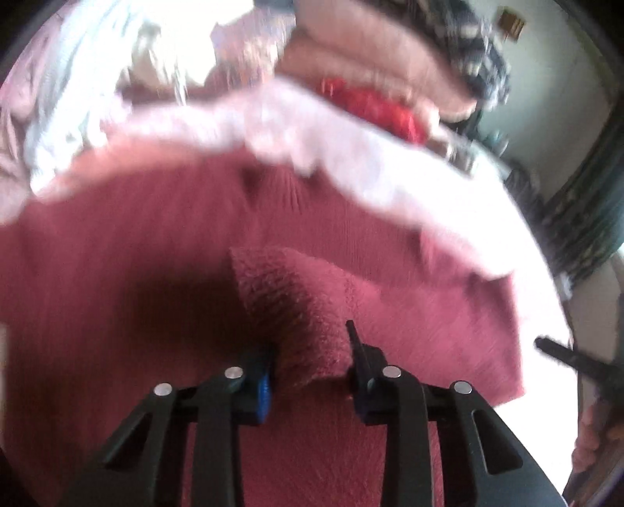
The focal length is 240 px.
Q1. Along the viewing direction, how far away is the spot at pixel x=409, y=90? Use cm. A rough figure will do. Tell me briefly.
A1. The camera is 49 cm from the spot at pixel x=409, y=90.

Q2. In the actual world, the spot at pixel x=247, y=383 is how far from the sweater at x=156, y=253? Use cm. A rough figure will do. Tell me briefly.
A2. Approximately 15 cm.

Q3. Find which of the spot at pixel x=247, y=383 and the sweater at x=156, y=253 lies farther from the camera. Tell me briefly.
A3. The sweater at x=156, y=253 is the farther one.

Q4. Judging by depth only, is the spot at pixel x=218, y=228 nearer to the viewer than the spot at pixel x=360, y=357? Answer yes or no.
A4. no

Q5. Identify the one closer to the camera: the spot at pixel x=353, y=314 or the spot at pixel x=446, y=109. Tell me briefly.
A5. The spot at pixel x=353, y=314 is closer.

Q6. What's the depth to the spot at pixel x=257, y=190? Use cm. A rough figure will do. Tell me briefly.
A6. The spot at pixel x=257, y=190 sits about 24 cm away.

